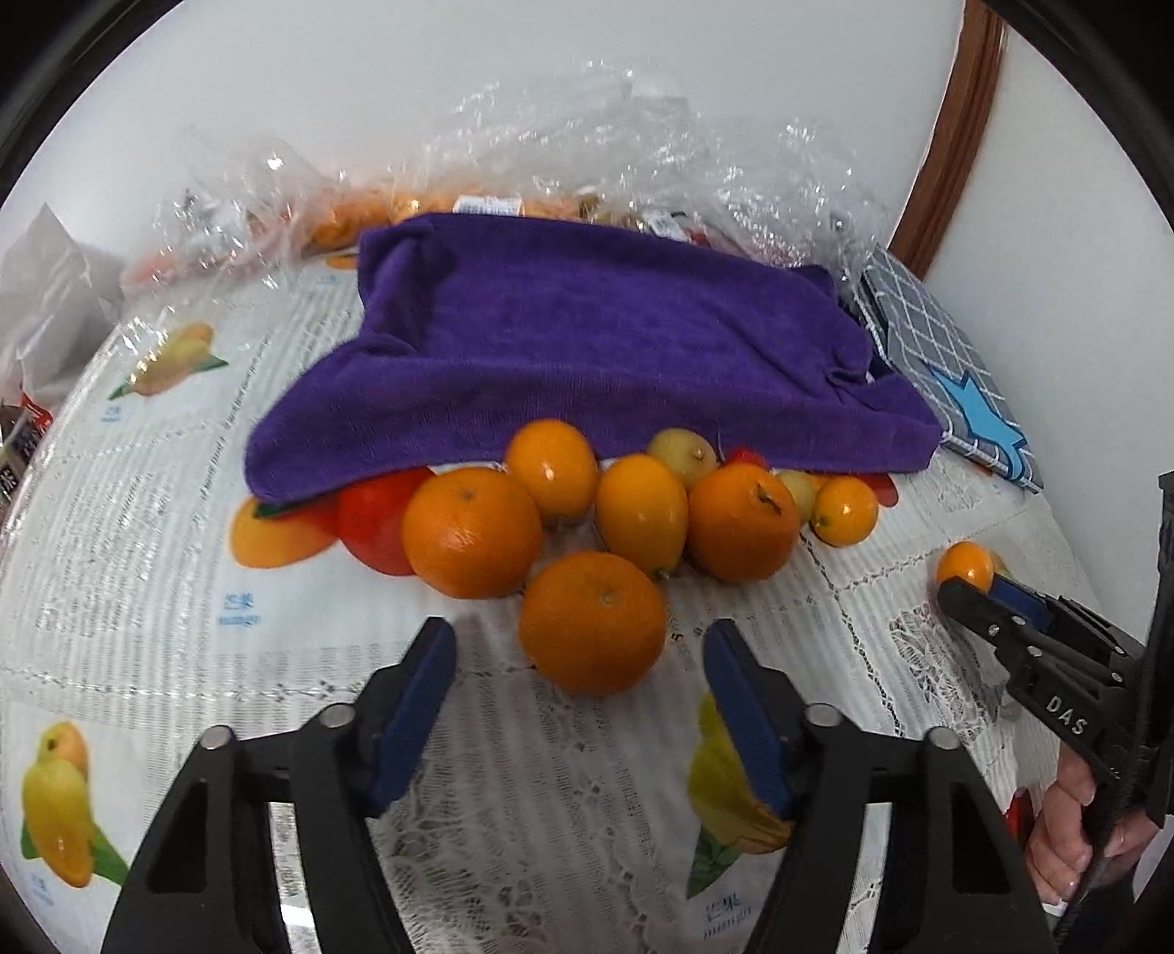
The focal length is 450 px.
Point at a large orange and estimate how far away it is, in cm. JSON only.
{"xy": [743, 514], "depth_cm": 13.8}
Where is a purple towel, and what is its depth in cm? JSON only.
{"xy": [495, 323], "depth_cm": 23.1}
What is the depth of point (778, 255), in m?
0.361
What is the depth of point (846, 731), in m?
0.066
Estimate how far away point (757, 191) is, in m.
0.342
